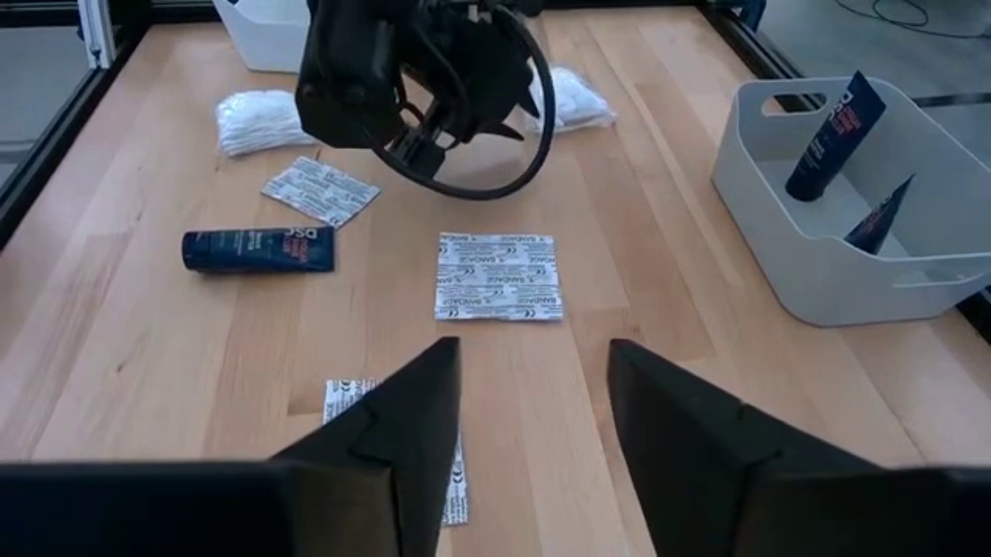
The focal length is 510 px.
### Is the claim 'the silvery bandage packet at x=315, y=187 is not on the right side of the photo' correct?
yes

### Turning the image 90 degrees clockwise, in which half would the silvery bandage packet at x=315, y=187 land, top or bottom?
top

